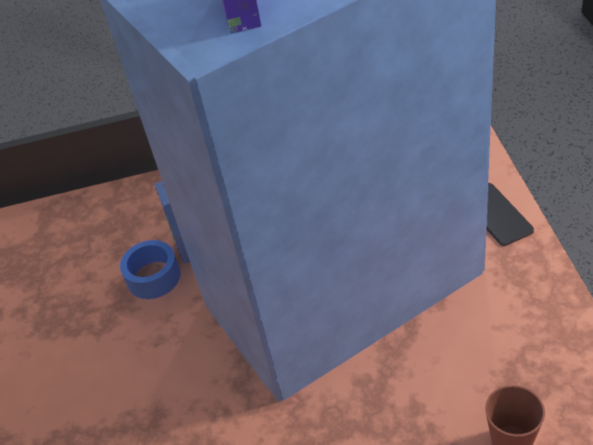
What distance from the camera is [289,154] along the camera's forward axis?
105.3 cm

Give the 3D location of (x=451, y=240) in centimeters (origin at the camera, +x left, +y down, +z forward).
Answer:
(-24.9, 2.9, 137.5)

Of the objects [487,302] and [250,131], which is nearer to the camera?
[250,131]

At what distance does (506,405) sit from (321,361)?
11.60 inches

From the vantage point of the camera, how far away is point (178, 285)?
61.84 inches

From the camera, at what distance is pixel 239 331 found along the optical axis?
136.2 centimetres

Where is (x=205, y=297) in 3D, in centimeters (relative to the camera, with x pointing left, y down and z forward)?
(15.8, 12.9, 148.3)

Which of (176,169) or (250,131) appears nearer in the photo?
(250,131)

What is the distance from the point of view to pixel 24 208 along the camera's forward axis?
177.0 centimetres

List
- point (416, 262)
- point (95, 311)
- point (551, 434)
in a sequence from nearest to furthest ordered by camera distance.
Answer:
point (551, 434)
point (416, 262)
point (95, 311)

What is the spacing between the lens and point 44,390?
1.449 m

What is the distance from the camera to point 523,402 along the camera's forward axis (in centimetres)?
124.3

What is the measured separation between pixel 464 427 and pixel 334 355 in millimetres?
231

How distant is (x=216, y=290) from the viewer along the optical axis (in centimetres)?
136.2

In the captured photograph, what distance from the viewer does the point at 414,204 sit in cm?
126.1

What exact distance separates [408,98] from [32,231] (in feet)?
3.030

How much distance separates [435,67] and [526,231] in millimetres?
533
